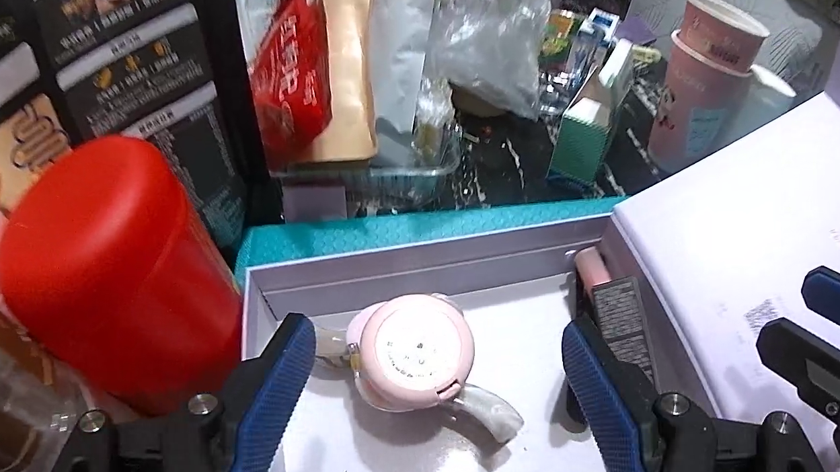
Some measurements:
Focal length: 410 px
the round pink compact at <415, 342> camera distance ... 16.7 cm
the round pink compact at <415, 342> physical width ... 5.0 cm
camera range to the red canister at <113, 269> ... 11.0 cm
Distance (the red canister at <113, 269>, the round pink compact at <415, 342>) ... 12.3 cm
